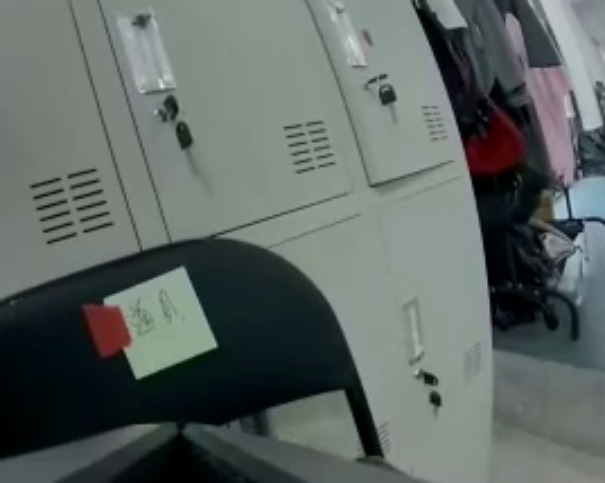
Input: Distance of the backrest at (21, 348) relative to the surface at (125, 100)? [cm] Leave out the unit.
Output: 25.3
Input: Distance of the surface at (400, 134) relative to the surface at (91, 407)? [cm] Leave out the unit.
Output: 53.5
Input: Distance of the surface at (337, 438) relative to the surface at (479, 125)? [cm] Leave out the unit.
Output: 101.9
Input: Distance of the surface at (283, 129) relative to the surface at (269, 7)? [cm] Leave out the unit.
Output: 17.3
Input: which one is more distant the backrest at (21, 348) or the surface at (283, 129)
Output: surface at (283, 129)
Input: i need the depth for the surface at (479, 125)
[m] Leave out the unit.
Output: 1.068
